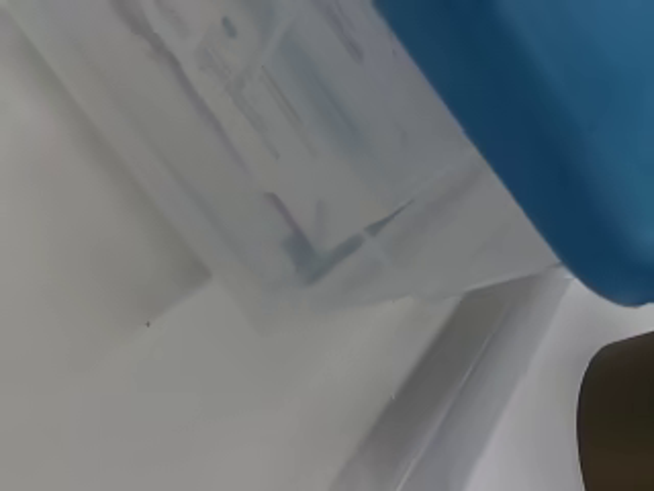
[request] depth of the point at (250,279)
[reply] 31.7 centimeters.
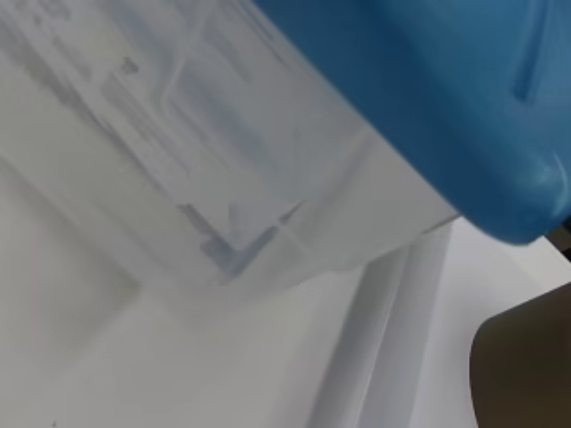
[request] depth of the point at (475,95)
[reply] 12.2 centimeters.
